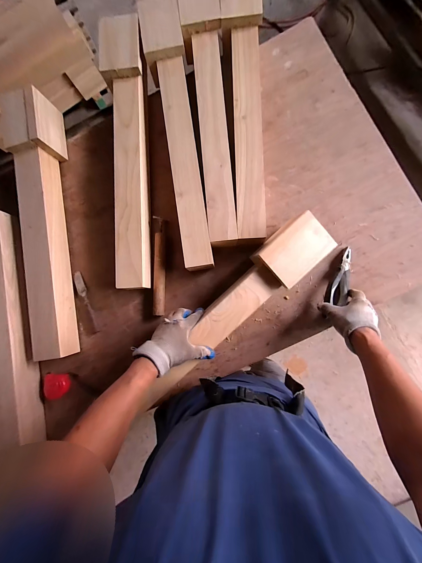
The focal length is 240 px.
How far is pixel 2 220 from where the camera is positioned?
2.170 feet

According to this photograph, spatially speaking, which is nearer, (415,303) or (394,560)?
(394,560)

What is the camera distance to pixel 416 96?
5.277ft

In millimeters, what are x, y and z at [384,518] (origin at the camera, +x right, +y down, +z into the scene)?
(139, 189, 189)

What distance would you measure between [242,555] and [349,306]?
1.564 feet

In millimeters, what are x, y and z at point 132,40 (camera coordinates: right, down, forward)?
(-208, -643, 628)

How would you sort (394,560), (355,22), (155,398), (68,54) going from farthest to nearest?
(355,22) > (68,54) > (155,398) > (394,560)

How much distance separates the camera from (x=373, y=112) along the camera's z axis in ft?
5.045

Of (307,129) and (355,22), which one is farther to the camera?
(355,22)

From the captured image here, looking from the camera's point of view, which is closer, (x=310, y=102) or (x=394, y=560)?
(x=394, y=560)

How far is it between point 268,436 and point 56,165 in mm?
868

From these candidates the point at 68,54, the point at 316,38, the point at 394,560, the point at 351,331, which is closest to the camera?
the point at 394,560

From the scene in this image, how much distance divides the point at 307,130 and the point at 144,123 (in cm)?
46.6

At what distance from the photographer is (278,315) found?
634 millimetres

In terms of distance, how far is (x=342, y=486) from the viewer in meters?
0.212

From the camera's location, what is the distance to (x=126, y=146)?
2.068ft

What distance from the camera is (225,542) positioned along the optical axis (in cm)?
17.1

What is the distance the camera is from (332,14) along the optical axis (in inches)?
66.54

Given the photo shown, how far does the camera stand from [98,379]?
2.254ft

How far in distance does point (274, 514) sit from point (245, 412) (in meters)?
0.146

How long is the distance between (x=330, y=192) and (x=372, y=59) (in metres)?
1.810

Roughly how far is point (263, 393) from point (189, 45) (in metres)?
0.906

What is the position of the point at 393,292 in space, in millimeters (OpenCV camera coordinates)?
(480, 29, 619)
